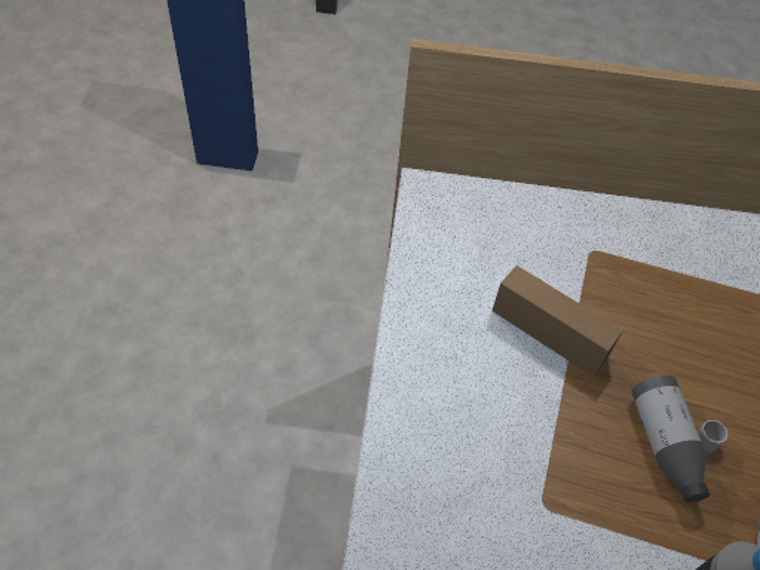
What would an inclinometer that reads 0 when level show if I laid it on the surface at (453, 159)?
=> 90°
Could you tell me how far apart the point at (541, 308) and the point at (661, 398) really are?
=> 18.4 cm
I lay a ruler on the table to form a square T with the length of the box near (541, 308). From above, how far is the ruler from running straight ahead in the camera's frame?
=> 38°
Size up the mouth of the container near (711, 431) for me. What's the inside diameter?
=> 2.9 cm
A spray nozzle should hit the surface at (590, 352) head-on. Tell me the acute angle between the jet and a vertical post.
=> 90°
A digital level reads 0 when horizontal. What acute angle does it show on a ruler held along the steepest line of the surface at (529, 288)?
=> 1°
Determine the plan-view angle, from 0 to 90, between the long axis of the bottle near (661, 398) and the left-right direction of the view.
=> 82°
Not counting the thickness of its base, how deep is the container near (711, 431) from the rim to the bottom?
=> 2.4 cm
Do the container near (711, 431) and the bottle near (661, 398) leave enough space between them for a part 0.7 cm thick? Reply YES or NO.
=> YES
